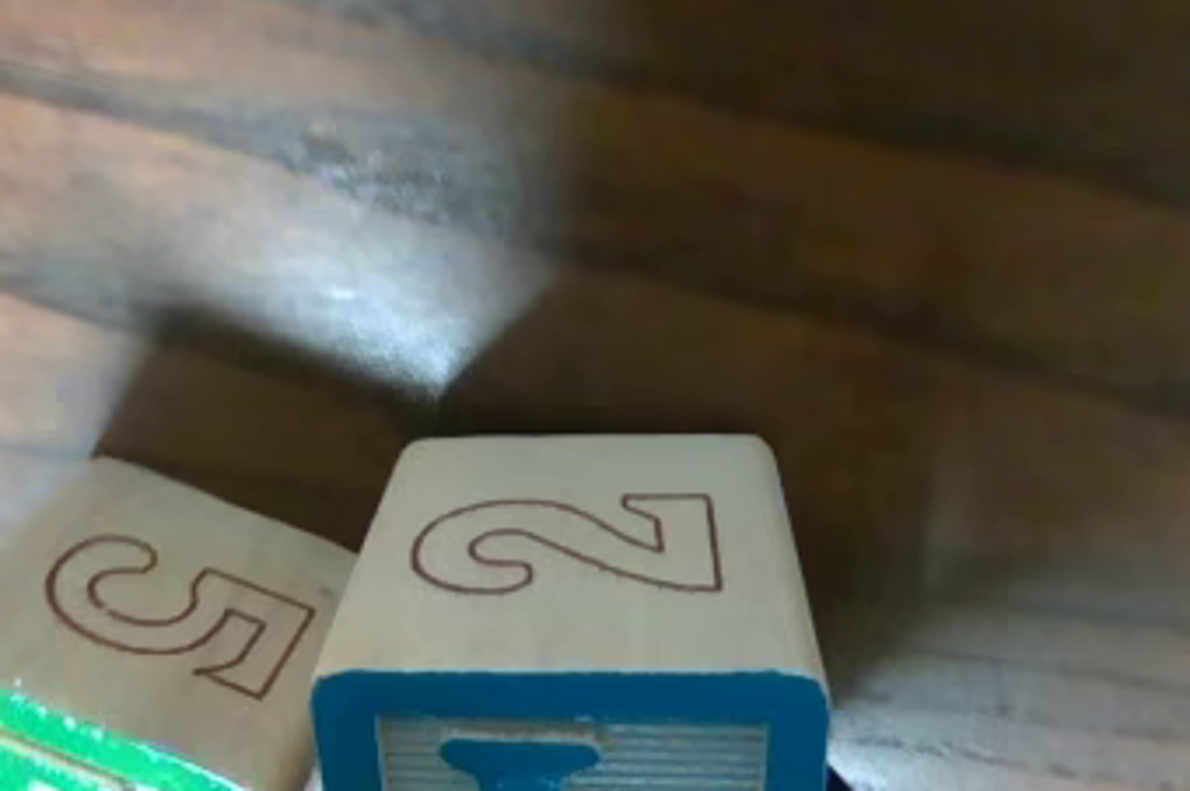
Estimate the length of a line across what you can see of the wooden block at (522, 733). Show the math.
Real size ≈ 3.1 cm
Edge pixels: (316, 733), (824, 733)
Size in the image = 824 - 316 = 508 px
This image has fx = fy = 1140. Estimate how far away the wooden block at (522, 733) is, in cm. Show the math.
Distance from the camera = focal length × real size / size in the image = 1140 × 3.1 / 508 = 7.0 cm
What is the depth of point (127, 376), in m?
0.099
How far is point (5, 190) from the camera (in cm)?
9.3
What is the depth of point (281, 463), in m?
0.100
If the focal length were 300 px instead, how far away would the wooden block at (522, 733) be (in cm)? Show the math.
Distance from the camera = focal length × real size / size in the image = 300 × 3.1 / 508 = 1.8 cm
